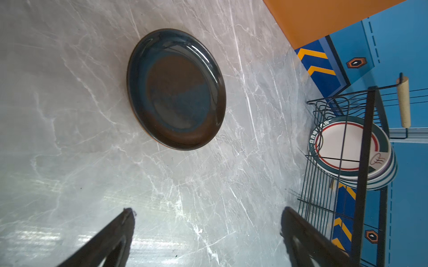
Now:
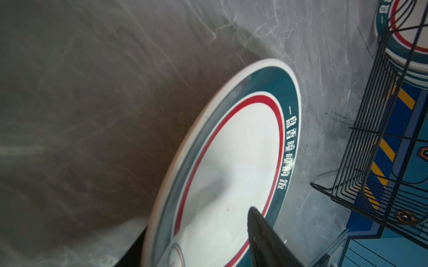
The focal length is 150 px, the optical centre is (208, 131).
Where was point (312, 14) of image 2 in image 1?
[273, 145]
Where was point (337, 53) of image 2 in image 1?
[288, 160]
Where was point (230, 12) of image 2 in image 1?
[243, 147]
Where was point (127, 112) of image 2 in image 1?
[214, 174]
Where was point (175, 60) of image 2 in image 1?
[227, 160]
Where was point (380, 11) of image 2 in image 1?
[310, 142]
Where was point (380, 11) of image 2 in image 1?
[310, 141]
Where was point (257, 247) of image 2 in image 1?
on the gripper
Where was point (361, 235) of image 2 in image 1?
out of view
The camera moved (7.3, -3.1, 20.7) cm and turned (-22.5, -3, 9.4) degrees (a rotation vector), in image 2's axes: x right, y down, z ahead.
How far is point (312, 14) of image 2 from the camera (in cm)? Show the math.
Same point in image 1: (273, 145)
Lens distortion: small, but non-square pixels can throw off triangulation
Depth by eye: about 15.5 cm
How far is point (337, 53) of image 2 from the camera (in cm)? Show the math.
Same point in image 1: (288, 160)
Lens distortion: small, but non-square pixels can throw off triangulation
Depth by eye: about 20.6 cm
